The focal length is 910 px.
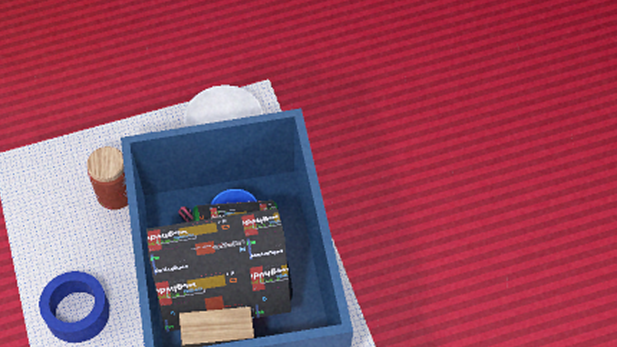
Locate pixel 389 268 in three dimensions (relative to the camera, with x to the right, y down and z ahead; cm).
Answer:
(20.0, 23.7, 226.6)

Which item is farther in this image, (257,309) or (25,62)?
(25,62)

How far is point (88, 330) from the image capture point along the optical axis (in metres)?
1.43

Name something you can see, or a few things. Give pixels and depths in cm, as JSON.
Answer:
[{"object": "box", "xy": [220, 265], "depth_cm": 131.4}, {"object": "jar", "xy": [108, 177], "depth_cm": 150.0}]

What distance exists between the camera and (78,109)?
251.3 centimetres

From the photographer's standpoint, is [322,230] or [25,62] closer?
[322,230]

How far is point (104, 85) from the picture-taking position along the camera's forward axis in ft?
8.40

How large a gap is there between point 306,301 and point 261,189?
0.757 ft

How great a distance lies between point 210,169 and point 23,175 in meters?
0.35

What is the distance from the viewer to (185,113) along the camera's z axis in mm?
1655

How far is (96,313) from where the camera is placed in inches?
56.34

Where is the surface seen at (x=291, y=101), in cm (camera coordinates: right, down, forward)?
(-4.7, -20.0, 253.7)

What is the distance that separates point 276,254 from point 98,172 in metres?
0.38

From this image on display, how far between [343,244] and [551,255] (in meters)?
0.51

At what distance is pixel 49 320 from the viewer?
1.42m

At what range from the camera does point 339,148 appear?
8.056ft

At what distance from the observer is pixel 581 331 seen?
2188 millimetres
